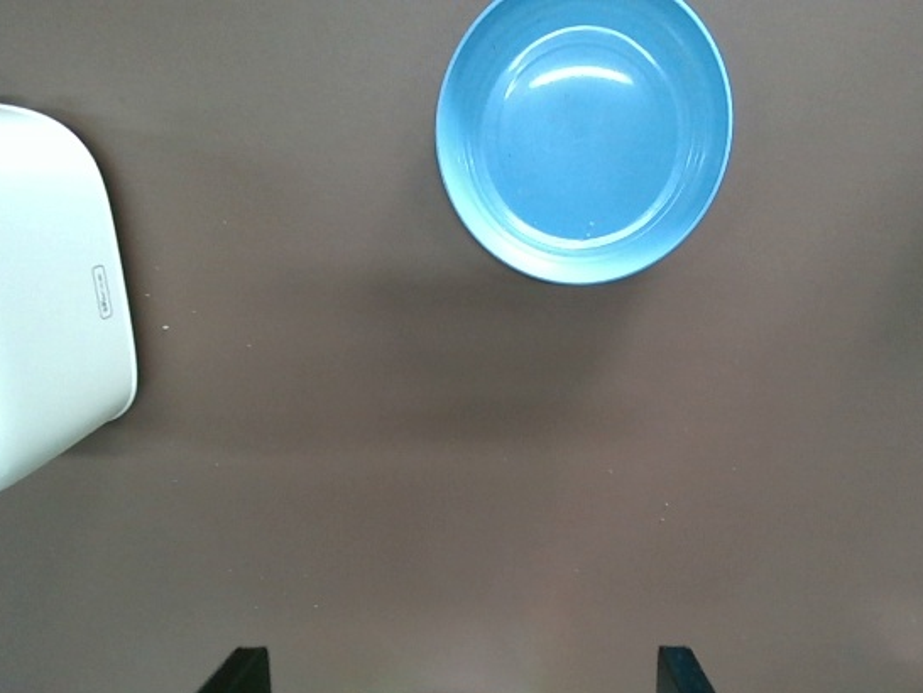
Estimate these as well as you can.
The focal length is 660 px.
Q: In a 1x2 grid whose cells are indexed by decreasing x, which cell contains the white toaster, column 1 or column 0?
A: column 1
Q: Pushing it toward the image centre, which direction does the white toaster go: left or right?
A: right
